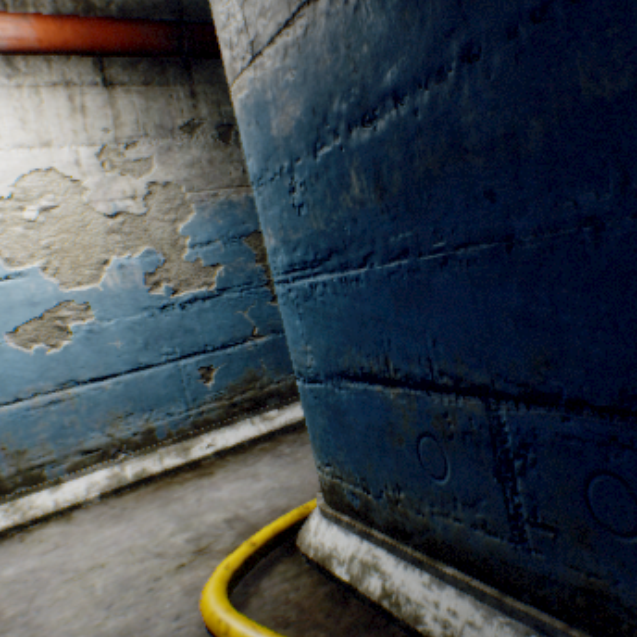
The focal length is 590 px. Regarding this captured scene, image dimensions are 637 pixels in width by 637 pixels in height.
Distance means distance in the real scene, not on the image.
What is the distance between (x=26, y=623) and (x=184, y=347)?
5.77 ft

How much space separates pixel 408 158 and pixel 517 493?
0.73m

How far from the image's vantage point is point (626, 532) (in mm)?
950

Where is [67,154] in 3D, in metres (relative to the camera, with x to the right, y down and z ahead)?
(-1.37, -0.93, 3.51)

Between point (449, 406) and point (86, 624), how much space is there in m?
1.50

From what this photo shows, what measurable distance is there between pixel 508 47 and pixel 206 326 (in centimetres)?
310

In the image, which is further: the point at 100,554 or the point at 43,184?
the point at 43,184

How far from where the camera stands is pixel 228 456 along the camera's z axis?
12.0ft

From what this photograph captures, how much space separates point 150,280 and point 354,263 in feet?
7.90

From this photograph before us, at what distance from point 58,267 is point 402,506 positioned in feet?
8.56

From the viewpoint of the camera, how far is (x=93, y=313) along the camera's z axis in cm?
355

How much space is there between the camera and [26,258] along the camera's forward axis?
342 centimetres

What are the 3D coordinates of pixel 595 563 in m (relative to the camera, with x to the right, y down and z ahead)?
(0.50, 0.44, 1.03)

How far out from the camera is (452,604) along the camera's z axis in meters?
1.42

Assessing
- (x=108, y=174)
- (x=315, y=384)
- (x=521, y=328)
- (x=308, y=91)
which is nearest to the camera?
(x=521, y=328)

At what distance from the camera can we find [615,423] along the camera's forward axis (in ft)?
3.01

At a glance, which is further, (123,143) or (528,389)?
(123,143)

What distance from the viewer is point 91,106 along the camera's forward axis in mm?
3563

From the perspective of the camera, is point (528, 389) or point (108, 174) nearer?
point (528, 389)

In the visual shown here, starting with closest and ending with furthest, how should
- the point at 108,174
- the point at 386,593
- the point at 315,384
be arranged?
the point at 386,593
the point at 315,384
the point at 108,174

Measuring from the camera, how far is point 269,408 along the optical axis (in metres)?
3.97

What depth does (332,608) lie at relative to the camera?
5.77 feet

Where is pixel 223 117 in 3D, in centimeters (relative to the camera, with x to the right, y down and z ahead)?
(-59, -131, 390)
